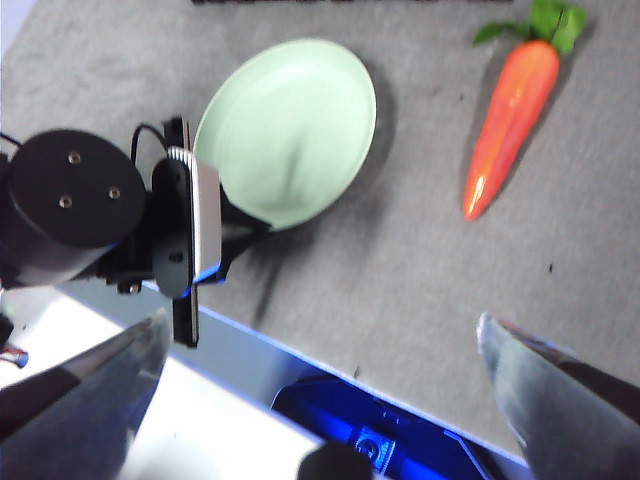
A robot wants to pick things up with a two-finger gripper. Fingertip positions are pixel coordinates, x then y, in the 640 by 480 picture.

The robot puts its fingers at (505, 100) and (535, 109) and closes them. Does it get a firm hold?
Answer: No

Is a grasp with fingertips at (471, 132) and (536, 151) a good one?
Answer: Yes

